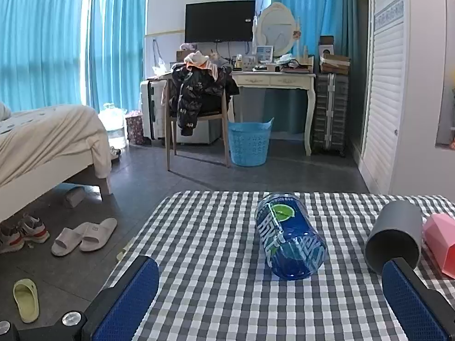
[request] Is it true that the pink cup at (454, 247) is anywhere but the right half of the image?
[reply] no
[request] Scanning the photo from its left edge to its right, does the centre come after or before the grey cup at (390, 227)?
[reply] before
